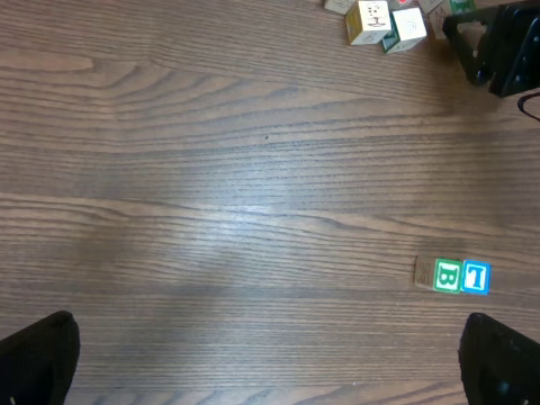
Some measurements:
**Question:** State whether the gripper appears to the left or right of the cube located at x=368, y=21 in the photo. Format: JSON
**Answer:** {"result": "left"}

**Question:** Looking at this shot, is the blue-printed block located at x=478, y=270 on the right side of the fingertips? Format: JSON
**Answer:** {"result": true}

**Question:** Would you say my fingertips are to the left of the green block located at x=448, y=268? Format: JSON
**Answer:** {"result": true}

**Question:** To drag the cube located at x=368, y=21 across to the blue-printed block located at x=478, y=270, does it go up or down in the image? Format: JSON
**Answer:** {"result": "down"}

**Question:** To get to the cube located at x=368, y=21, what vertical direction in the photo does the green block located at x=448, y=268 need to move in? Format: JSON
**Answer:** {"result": "up"}

